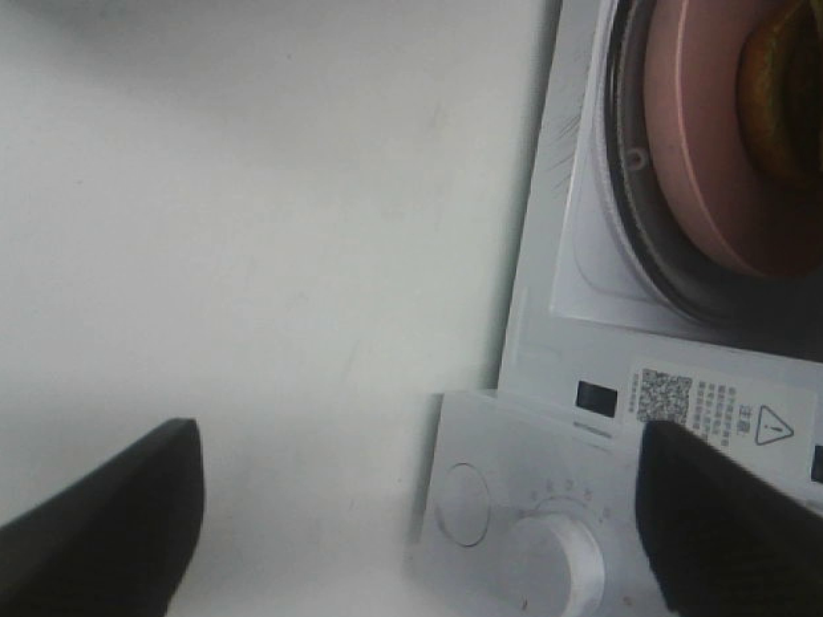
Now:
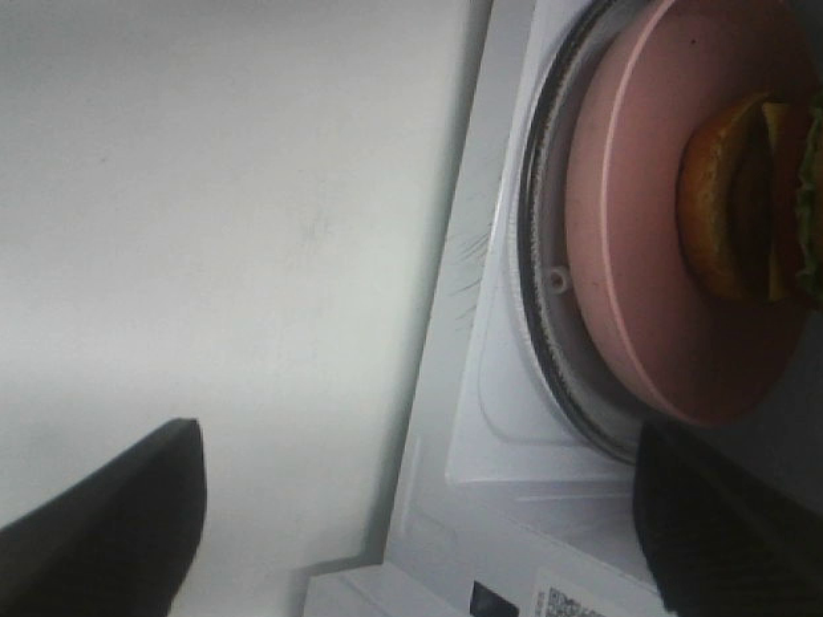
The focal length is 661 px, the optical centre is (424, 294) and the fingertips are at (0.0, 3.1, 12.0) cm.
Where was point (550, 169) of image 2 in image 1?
[629, 60]
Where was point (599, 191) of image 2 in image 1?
[674, 70]
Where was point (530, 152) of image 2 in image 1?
[613, 45]
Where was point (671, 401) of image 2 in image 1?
[740, 255]
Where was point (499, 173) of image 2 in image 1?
[587, 64]
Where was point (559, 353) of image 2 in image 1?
[640, 223]
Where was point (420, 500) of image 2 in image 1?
[528, 335]
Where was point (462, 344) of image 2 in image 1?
[559, 208]
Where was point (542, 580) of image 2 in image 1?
[636, 365]
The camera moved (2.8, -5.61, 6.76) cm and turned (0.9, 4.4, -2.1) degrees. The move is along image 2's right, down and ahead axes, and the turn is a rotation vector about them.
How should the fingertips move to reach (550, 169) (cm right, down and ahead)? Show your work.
In image 1: (629, 60)
Lens distortion: small
Corrected for the turn = (629, 60) rotated by (-0.9, -4.4, 2.1) degrees = (582, 83)
Disparity in y = 83 - 169 = -86 px
Pixels from centre = 83 - 294 = -211 px
Depth = (focal length * move down - pixels from centre * move ahead) / disparity = (661 * (-5.61) - (-211) * 6.76) / (-86) = (-3708.21 - (-1426.36)) / (-86) = -2281.85 / (-86) = 26.5 cm
Right of the camera = (x - centre x) * depth / focal length = (550 - 424) * 26.5 / 661 = 5.1 cm
Down from the camera = (y - centre y) * depth / focal length = (169 - 294) * 26.5 / 661 = -5.0 cm
Offset = (right, down, depth) - fingertips = (5.1, -5.0, 26.5) - (0.0, 3.1, 12.0) = (5.1, -8.1, 14.5) cm
Is that point where the fingertips would close? no
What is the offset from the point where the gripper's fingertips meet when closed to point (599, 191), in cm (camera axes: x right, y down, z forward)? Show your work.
In image 1: (674, 70)
Lens distortion: small
Corrected for the turn = (674, 70) rotated by (-0.9, -4.4, 2.1) degrees = (624, 95)
Disparity in y = 95 - 191 = -96 px
Pixels from centre = 95 - 294 = -199 px
Depth = (focal length * move down - pixels from centre * move ahead) / disparity = (661 * (-5.61) - (-199) * 6.76) / (-96) = (-3708.21 - (-1345.24)) / (-96) = -2362.97 / (-96) = 24.6 cm
Right of the camera = (x - centre x) * depth / focal length = (599 - 424) * 24.6 / 661 = 6.5 cm
Down from the camera = (y - centre y) * depth / focal length = (191 - 294) * 24.6 / 661 = -3.8 cm
Offset = (right, down, depth) - fingertips = (6.5, -3.8, 24.6) - (0.0, 3.1, 12.0) = (6.5, -6.9, 12.6) cm
Is that point where the fingertips would close? no
